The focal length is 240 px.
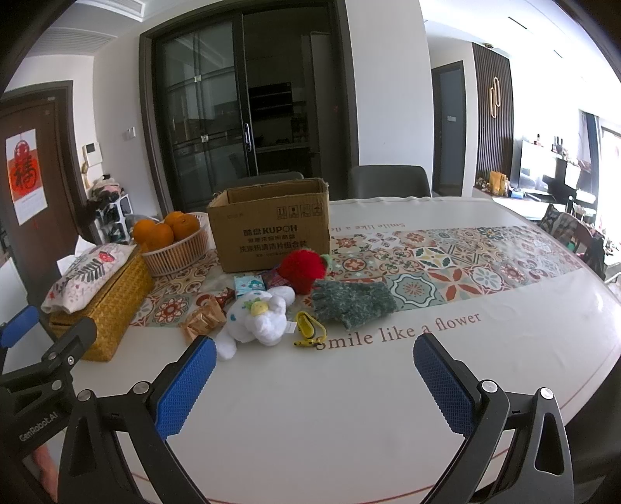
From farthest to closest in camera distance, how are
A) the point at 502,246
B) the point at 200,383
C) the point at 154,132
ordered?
the point at 154,132 → the point at 502,246 → the point at 200,383

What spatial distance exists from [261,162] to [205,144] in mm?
1842

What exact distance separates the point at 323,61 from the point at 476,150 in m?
2.08

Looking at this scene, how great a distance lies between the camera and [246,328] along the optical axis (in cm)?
30.3

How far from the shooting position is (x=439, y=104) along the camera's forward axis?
8.296ft

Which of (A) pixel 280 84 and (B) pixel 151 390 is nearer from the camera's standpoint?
(B) pixel 151 390

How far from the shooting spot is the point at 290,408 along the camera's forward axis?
244 millimetres

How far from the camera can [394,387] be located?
9.99 inches

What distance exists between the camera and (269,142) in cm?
319.1

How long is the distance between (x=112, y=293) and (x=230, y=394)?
30.2 centimetres

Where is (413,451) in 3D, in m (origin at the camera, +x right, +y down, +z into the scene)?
(0.106, 0.196, 0.181)

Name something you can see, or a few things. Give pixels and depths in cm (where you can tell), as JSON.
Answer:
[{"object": "small teal packet", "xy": [248, 285]}, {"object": "table runner", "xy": [446, 271], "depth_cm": 43.7}, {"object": "cardboard box", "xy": [272, 233], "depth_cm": 44.5}]

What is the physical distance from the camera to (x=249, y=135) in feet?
4.87

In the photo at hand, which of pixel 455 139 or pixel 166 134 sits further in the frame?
pixel 455 139

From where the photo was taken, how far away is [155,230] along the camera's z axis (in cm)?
46.3

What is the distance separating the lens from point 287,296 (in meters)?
0.37

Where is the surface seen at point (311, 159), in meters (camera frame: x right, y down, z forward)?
(-0.021, -0.848, 1.746)

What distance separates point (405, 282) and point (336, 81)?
5.608 ft
